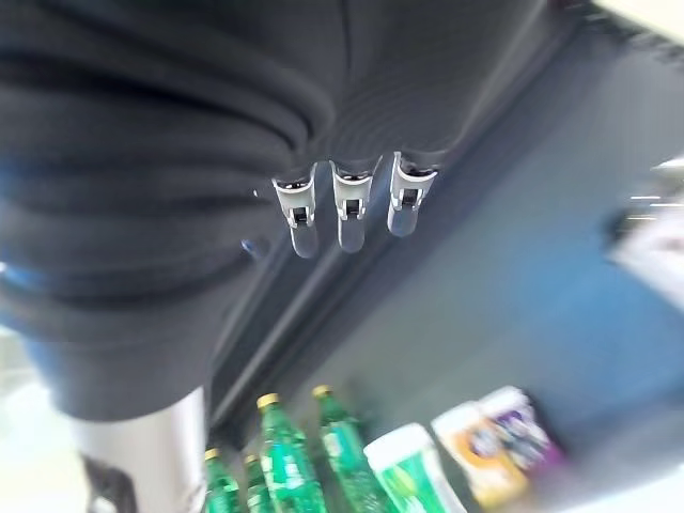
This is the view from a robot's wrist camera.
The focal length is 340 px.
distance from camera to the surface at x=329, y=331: 0.701 m
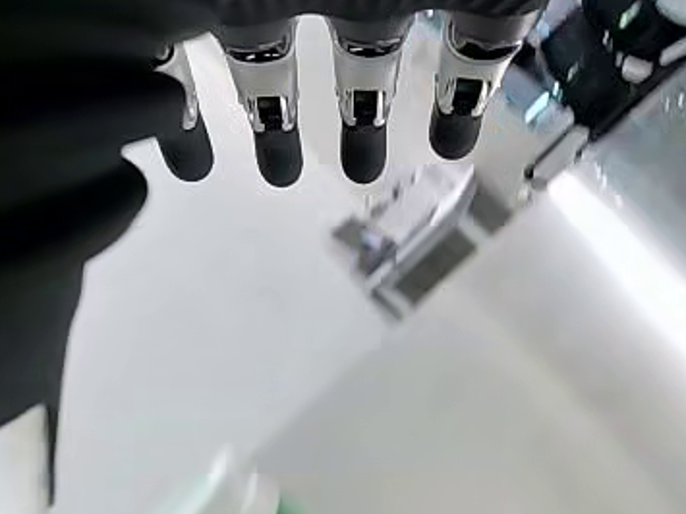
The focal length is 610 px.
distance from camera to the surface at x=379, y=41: 0.114 m
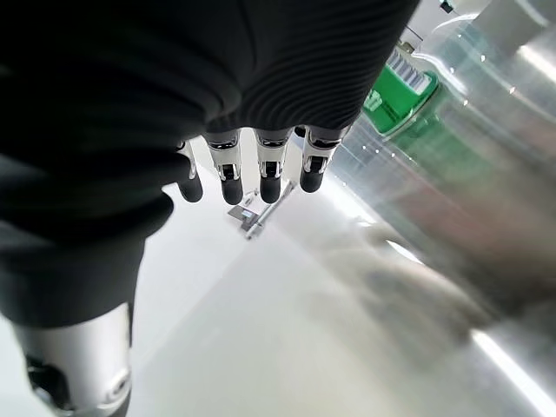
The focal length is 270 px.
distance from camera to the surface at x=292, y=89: 0.067 m
